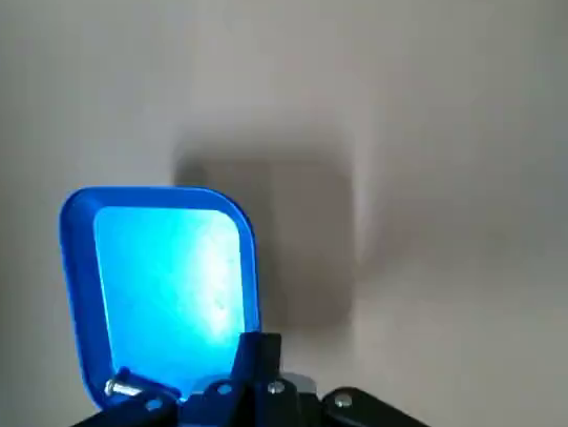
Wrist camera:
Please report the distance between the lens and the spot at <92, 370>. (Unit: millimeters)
180 mm
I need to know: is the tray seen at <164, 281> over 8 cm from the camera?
yes
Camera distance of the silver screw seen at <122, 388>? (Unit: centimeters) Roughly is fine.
18 cm
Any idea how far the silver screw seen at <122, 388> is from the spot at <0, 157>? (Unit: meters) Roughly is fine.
0.16 m
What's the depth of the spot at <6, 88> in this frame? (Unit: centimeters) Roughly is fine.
23 cm
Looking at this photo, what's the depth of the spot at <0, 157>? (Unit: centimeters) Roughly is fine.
24 cm
